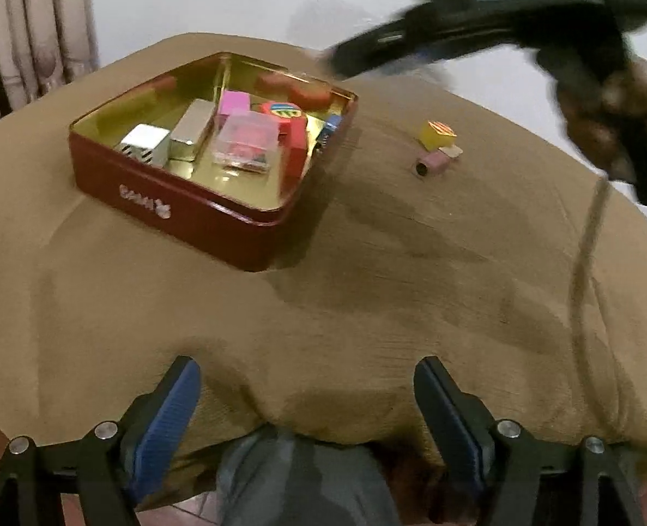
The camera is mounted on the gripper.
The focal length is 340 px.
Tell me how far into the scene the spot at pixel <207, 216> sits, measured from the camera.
Somewhere near 18.6 cm.
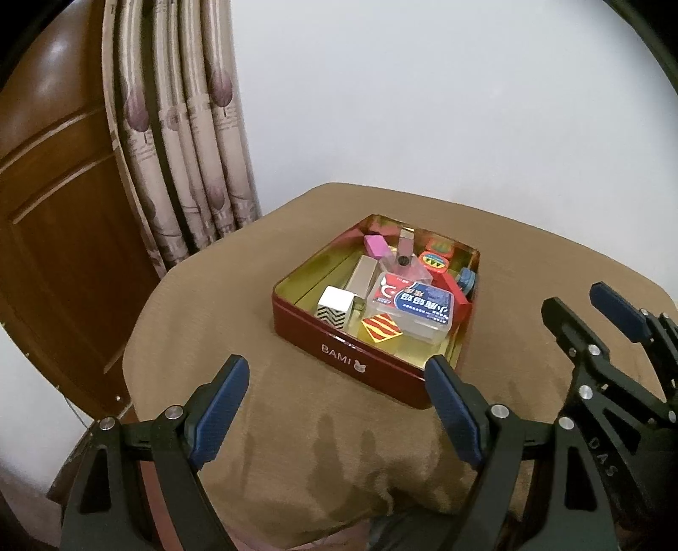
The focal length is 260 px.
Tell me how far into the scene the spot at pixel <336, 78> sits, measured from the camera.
Somewhere near 50.7 cm.
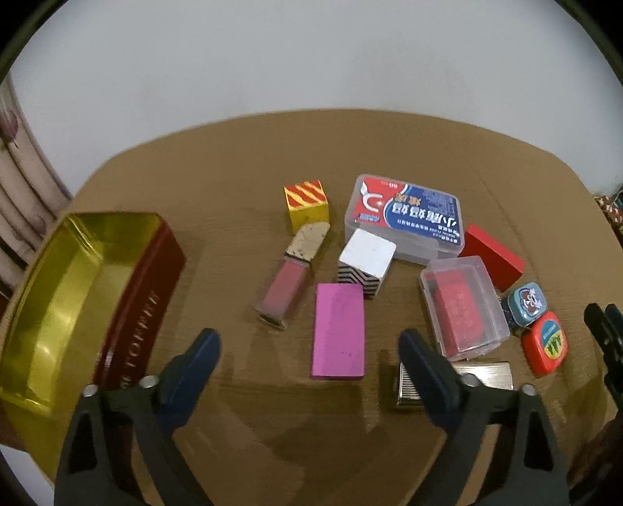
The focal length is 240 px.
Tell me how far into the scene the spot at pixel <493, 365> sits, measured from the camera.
Somewhere near 11.2 cm.
